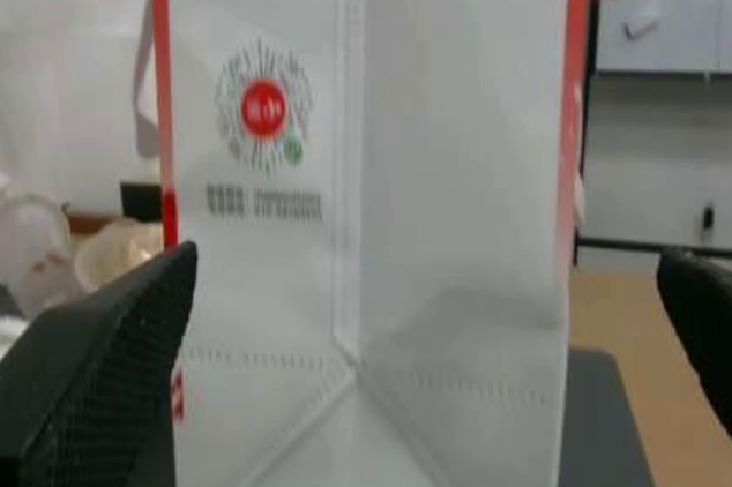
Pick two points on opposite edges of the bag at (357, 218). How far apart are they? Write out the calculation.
Real span ≈ 18.9 cm
Edges: (165, 218), (570, 218)
Apparent span = 570 − 165 = 405 px
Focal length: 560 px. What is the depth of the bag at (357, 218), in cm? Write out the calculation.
Distance = focal length × real span ÷ apparent span = 560 × 18.9 ÷ 405 = 26.1 cm
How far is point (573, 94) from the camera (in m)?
0.224
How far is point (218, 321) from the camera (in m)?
0.278
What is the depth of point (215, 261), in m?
0.274
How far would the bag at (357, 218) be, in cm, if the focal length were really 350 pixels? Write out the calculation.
Distance = focal length × real span ÷ apparent span = 350 × 18.9 ÷ 405 = 16.3 cm
